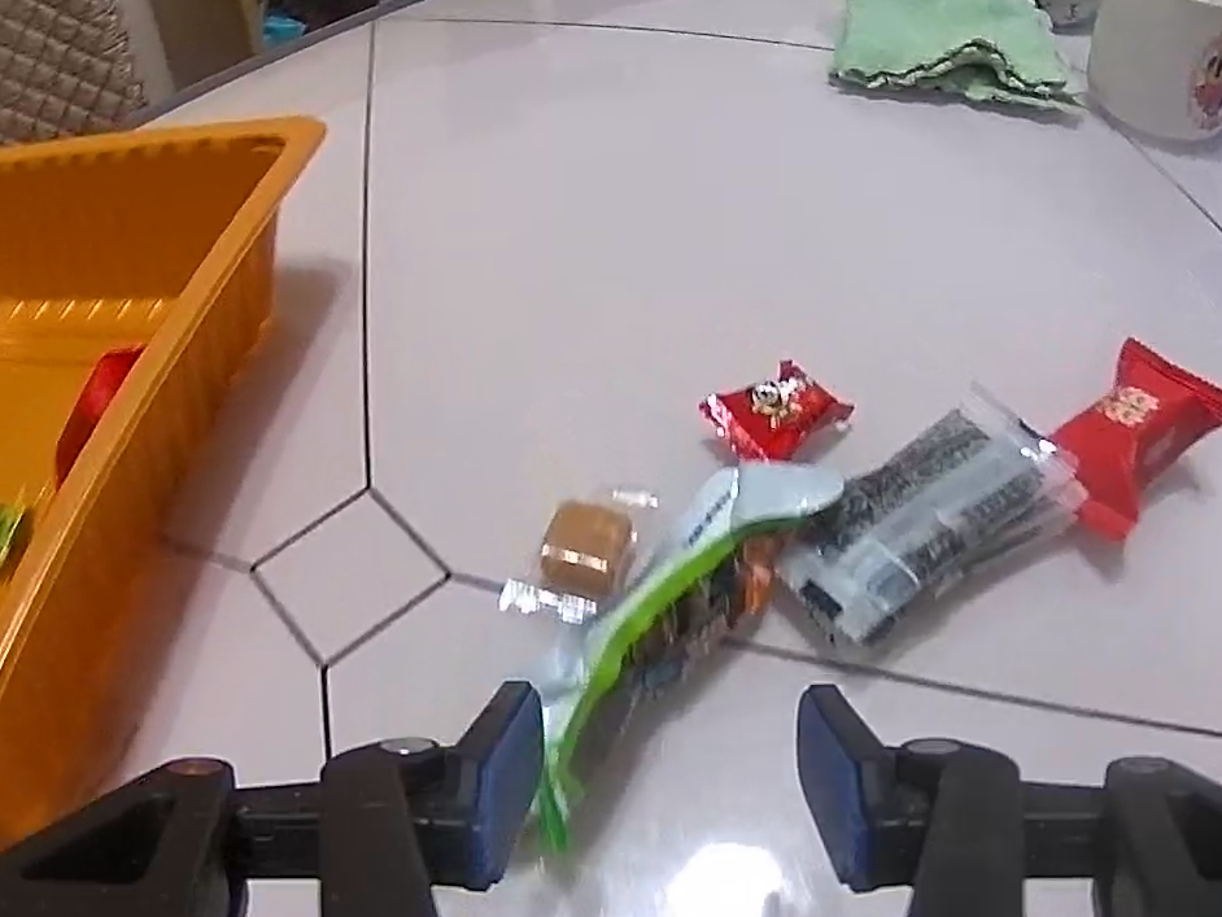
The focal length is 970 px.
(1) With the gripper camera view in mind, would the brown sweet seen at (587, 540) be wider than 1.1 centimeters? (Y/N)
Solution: Y
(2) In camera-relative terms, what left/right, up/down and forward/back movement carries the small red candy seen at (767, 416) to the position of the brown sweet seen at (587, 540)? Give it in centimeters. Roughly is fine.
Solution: left: 5; down: 3; back: 3
